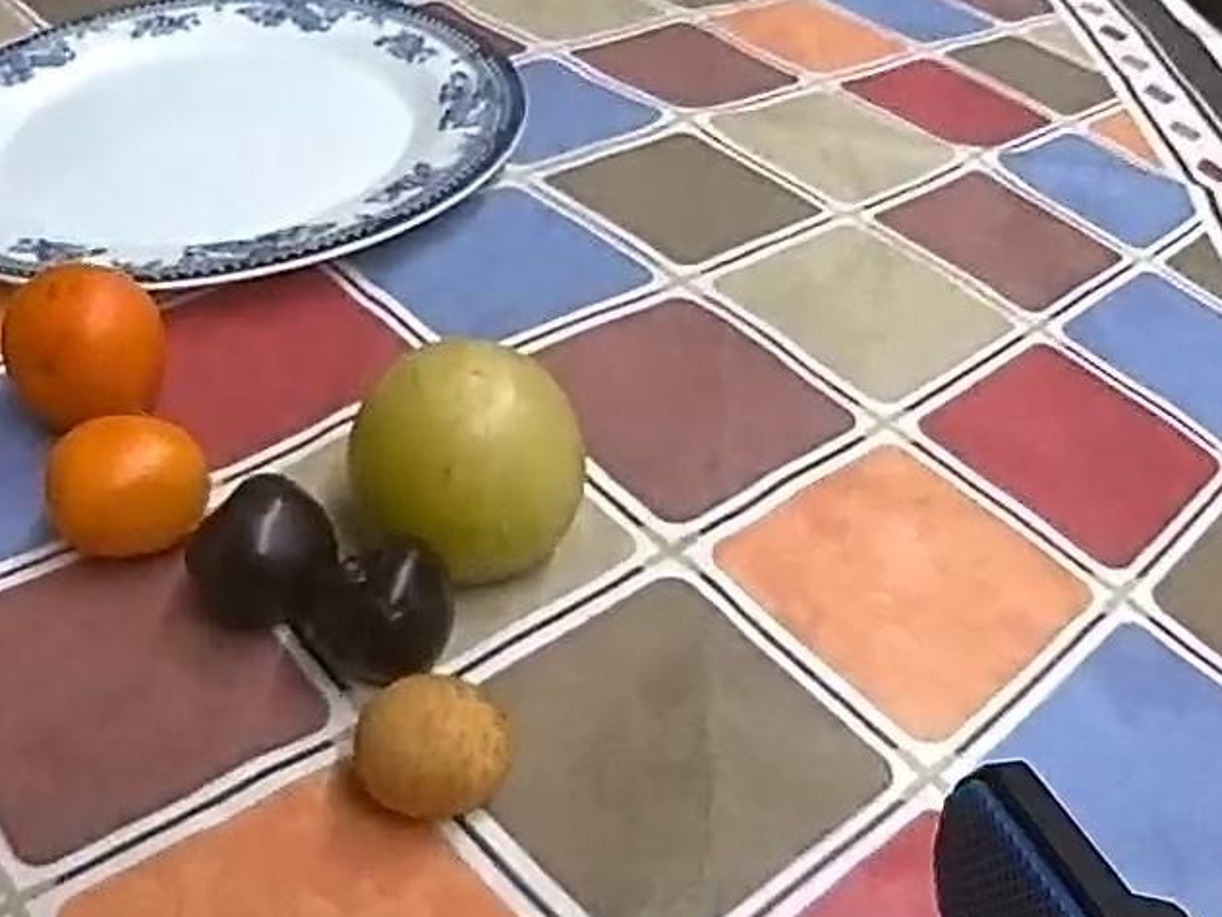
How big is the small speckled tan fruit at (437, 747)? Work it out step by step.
Actual span ~ 2.7 cm
Opposite edges: (352, 747), (509, 747)
Span in the image = 509 - 352 = 157 px
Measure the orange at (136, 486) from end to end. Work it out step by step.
Actual span ~ 3.5 cm
Opposite edges: (45, 486), (207, 486)
Span in the image = 207 - 45 = 162 px
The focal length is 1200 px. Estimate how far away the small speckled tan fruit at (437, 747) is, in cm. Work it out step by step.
Distance from the camera = focal length * actual span / span in the image = 1200 * 2.7 / 157 = 20.6 cm
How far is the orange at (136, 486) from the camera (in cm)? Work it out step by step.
Distance from the camera = focal length * actual span / span in the image = 1200 * 3.5 / 162 = 25.9 cm
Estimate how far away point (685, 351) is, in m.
0.309
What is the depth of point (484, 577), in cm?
23.7
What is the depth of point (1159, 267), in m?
0.352
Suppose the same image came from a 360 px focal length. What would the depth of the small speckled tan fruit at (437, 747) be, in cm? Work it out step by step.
Distance from the camera = focal length * actual span / span in the image = 360 * 2.7 / 157 = 6.2 cm
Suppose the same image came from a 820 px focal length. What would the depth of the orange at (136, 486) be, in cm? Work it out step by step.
Distance from the camera = focal length * actual span / span in the image = 820 * 3.5 / 162 = 17.7 cm
